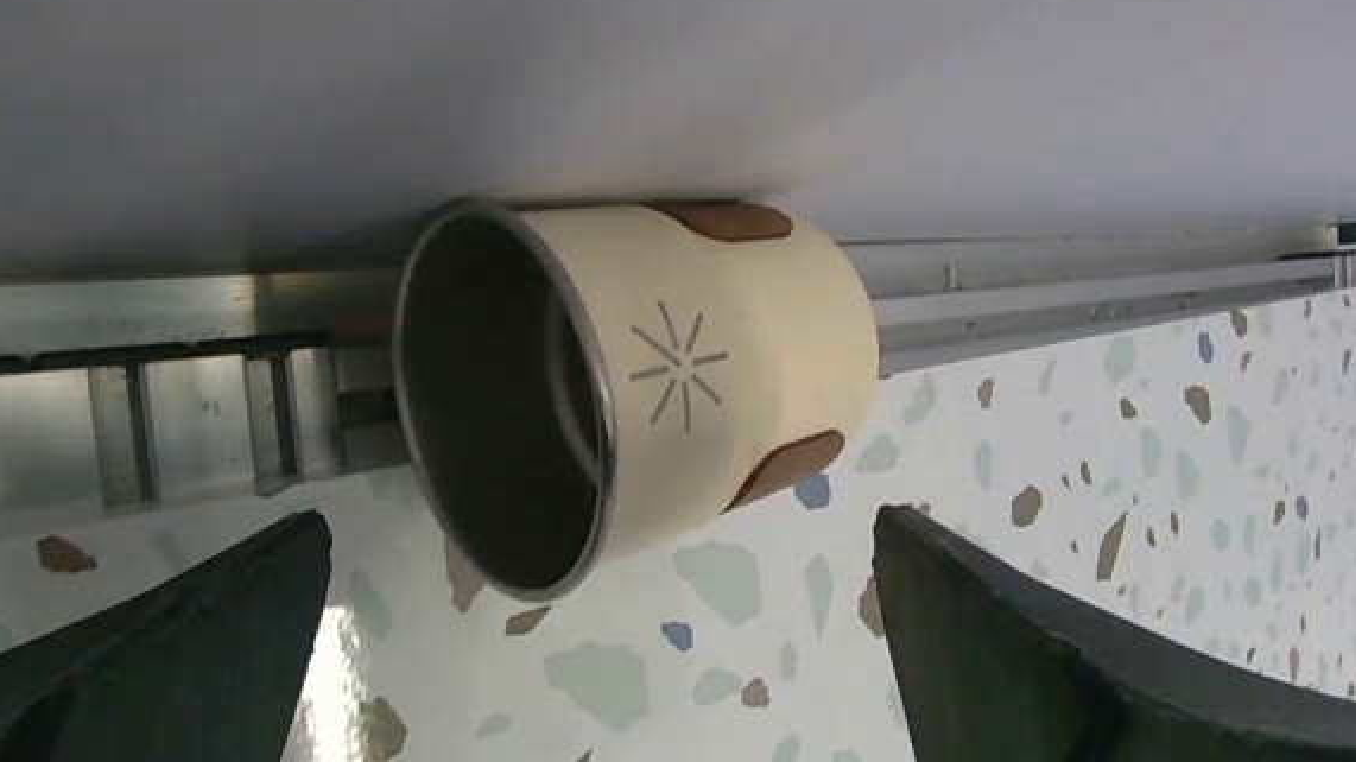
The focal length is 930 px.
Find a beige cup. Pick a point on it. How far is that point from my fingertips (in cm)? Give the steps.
Where the fingertips would meet: at (602, 523), depth ≈ 14.8 cm
Beige cup: at (621, 373), depth ≈ 15.4 cm
Forward = object depth - fingertip depth = 15.4 - 14.8 = 0.6 cm
Right of the fingertips ≈ 0.3 cm
Down from the fingertips ≈ -2.4 cm
Distance = √(forward² + right² + down²) = √(0.6² + 0.3² + (-2.4)²) = 2.5 cm
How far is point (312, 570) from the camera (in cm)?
13.9
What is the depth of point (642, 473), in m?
0.158
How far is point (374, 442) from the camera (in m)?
0.219
